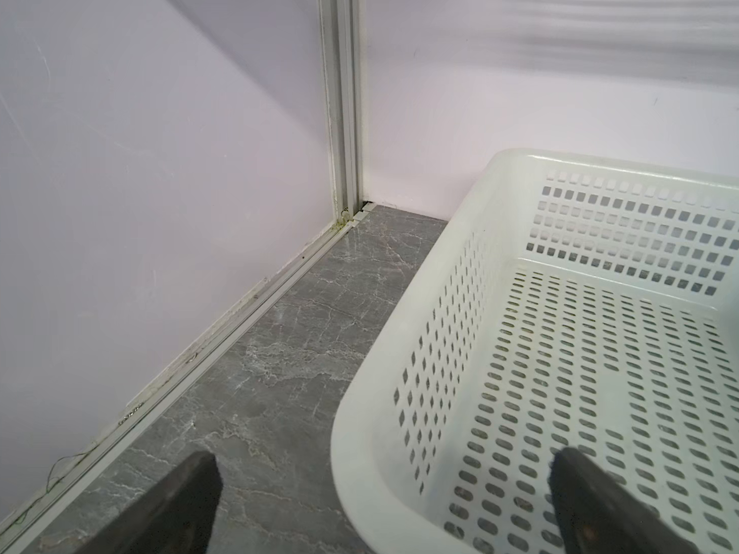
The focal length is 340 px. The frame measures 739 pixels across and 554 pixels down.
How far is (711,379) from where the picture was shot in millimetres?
246

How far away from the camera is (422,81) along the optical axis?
0.41 m

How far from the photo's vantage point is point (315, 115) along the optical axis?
0.42 metres

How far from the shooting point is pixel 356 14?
401 mm

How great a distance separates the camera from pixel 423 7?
1.221 feet

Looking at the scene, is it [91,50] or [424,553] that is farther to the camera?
[91,50]

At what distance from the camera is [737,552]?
16.8 centimetres

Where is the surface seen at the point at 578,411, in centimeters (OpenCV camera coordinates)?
(14.4, 8.6, 23.0)

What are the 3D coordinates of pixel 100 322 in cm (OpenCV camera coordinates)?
(-19.7, 3.1, 25.7)

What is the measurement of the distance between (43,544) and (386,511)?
0.708 feet

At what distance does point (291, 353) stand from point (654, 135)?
403 mm

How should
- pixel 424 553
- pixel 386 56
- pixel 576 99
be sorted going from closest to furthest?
1. pixel 424 553
2. pixel 576 99
3. pixel 386 56

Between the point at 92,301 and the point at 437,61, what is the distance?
0.40 metres

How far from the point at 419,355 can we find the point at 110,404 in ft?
0.86

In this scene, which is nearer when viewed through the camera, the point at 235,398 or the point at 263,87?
the point at 235,398

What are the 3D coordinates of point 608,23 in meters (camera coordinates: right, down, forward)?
(0.223, -0.221, 0.311)

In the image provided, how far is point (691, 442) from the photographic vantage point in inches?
8.30

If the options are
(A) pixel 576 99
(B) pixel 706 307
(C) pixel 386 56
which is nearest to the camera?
(B) pixel 706 307

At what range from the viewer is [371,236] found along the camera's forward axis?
42.0 cm

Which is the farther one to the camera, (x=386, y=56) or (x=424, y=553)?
(x=386, y=56)

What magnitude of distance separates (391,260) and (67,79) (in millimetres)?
283

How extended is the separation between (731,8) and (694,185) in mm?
137

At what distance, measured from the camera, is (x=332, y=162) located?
0.48 metres
